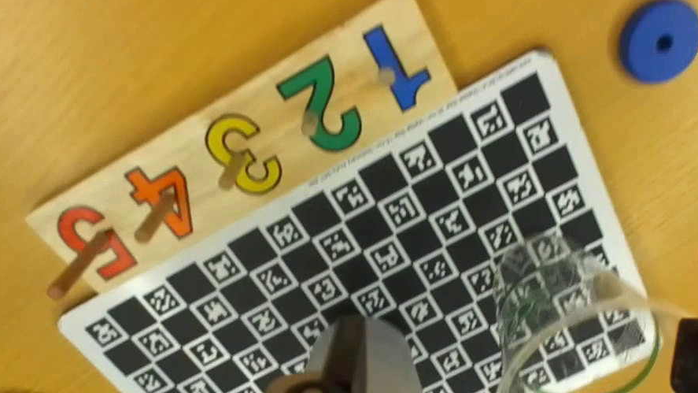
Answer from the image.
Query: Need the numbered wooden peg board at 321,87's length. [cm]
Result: roughly 21.8 cm
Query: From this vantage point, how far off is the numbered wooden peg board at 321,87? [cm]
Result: roughly 27.0 cm
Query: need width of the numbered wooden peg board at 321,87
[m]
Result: roughly 0.053 m
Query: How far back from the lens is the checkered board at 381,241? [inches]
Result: roughly 12.3 in
